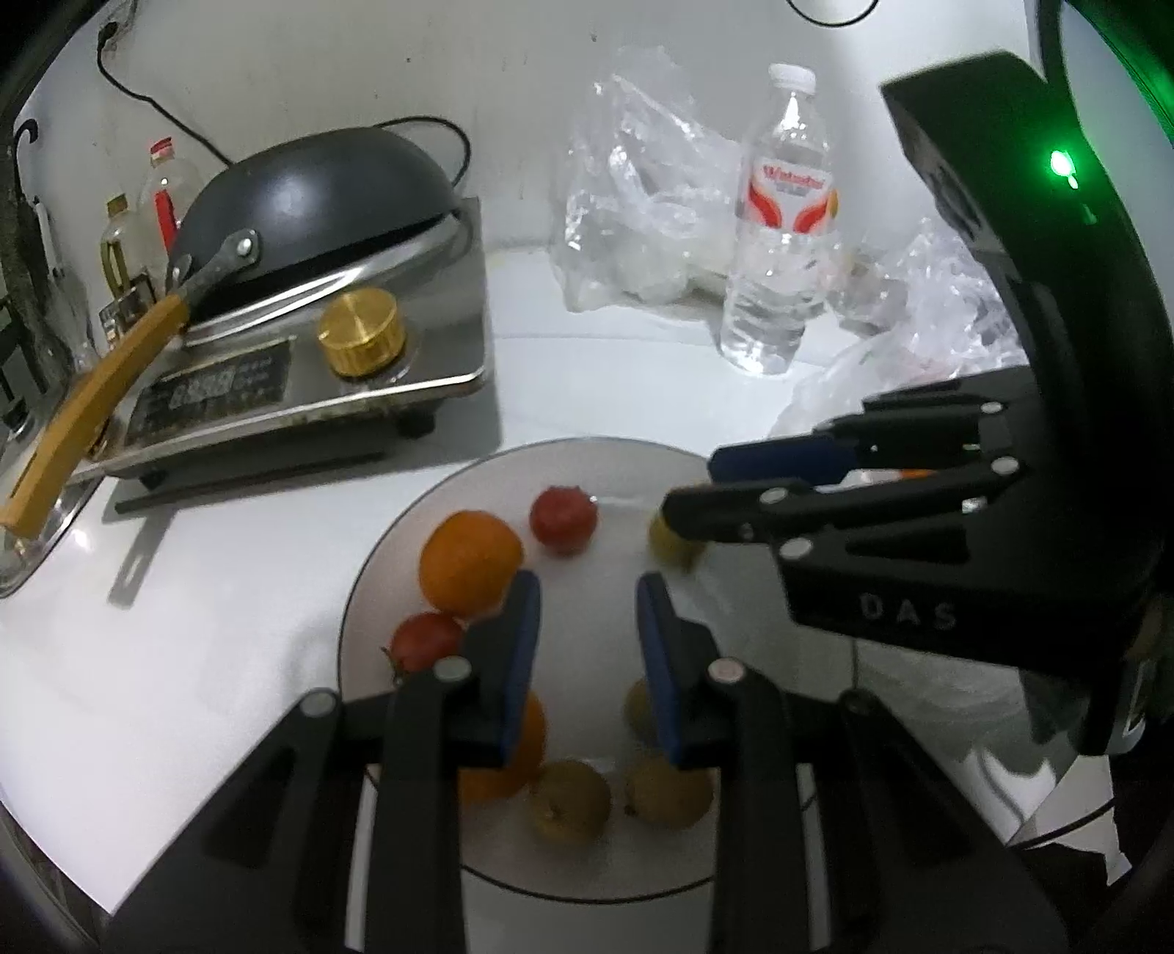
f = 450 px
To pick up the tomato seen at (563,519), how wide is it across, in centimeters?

2.7 cm.

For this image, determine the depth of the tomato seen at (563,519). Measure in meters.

0.172 m.

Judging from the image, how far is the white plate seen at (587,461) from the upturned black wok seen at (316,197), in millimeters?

274 mm.

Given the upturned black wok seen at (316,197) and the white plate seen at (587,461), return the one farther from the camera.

The upturned black wok.

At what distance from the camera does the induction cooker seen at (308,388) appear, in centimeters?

17.6 cm.

